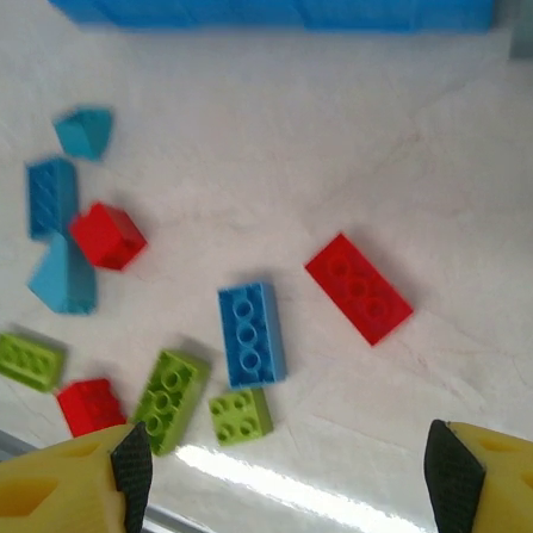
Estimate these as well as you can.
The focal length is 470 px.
Q1. To bring the long red brick near x=357, y=286 into the middle of the view after focusing on the loose bricks, should I tell the operator to pan left or right?
A1. right

Q2. Suppose I rotate this shot 90° clockwise to make it portrait. Will the long red brick near x=357, y=286 sit higher or lower in the frame than the loose bricks?
A2. lower

